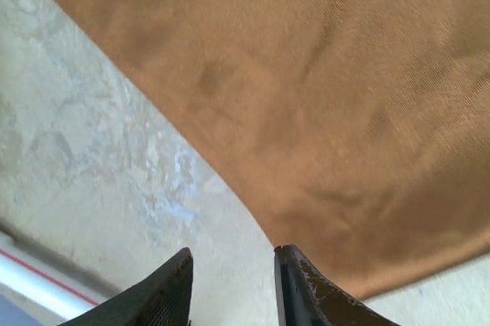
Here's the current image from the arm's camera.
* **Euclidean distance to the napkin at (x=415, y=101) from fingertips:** 3.7 inches
